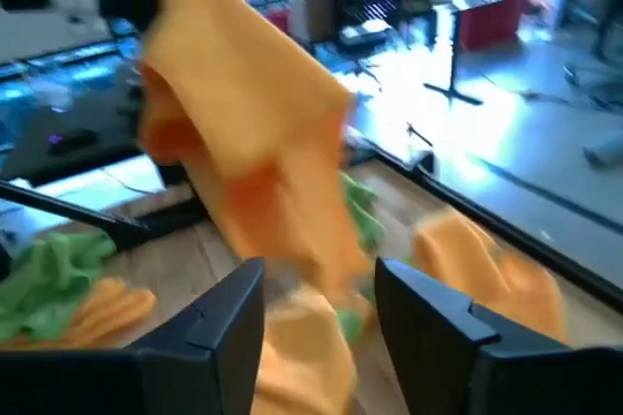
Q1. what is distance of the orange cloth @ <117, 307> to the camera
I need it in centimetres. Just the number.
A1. 53.5

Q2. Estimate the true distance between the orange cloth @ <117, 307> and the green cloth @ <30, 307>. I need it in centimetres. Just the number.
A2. 11.9

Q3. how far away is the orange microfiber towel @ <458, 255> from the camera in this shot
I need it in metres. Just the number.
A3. 0.454

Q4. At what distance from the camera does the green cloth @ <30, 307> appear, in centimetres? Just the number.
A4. 52.4

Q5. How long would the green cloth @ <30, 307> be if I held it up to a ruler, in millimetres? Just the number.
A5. 208

